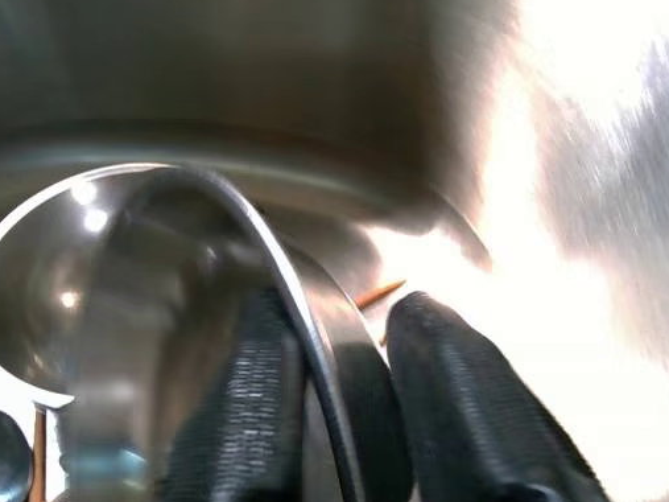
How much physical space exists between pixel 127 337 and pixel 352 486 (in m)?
0.13

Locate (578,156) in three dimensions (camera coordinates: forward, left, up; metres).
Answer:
(0.217, -0.097, 0.037)

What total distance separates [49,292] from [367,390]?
25.3cm

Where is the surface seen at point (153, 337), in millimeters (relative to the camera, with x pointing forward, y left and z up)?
(176, 61, -29)

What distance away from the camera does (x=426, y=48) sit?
0.27 metres

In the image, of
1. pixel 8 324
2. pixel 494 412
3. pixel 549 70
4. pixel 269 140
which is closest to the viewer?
pixel 494 412

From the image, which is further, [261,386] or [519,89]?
[519,89]

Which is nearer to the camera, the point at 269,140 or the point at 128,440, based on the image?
the point at 128,440

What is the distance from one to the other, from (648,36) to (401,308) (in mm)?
155

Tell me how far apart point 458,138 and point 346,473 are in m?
0.24

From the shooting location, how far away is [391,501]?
7.6 cm

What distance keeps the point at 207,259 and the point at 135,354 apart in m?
0.05

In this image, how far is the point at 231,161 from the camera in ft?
1.16

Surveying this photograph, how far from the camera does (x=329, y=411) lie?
0.230ft

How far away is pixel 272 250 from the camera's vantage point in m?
0.09

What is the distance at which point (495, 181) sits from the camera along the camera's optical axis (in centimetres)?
27.3

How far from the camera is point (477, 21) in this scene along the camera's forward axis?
9.57 inches

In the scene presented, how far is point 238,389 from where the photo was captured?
0.220 feet

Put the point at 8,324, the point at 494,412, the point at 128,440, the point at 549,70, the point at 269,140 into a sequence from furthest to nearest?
the point at 269,140 > the point at 8,324 > the point at 549,70 > the point at 128,440 > the point at 494,412

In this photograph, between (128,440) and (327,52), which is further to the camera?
(327,52)

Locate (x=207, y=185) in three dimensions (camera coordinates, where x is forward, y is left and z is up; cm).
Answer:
(11.3, 2.7, 1.4)

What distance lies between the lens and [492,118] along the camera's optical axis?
0.26m

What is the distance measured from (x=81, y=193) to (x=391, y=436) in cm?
25.3
